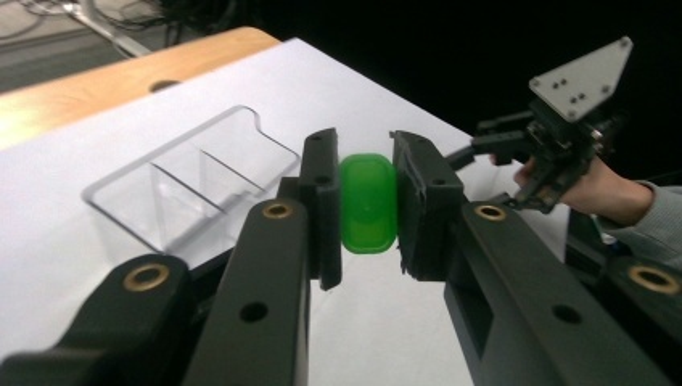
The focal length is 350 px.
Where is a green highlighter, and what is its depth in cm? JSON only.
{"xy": [367, 172], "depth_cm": 9.8}
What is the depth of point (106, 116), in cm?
36.7
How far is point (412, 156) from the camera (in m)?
0.095
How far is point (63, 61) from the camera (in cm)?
139.3
